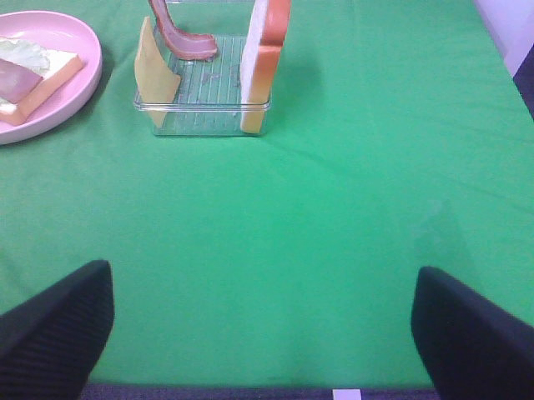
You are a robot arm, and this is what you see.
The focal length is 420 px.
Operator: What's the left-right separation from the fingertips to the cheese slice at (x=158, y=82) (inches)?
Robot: left by 4.2 inches
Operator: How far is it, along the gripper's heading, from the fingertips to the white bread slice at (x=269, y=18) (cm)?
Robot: 26.8 centimetres
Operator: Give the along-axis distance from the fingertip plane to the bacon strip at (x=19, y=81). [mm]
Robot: 348 millimetres
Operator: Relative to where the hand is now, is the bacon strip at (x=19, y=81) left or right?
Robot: left
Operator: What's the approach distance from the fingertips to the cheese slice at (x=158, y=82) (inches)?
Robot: 13.8 inches
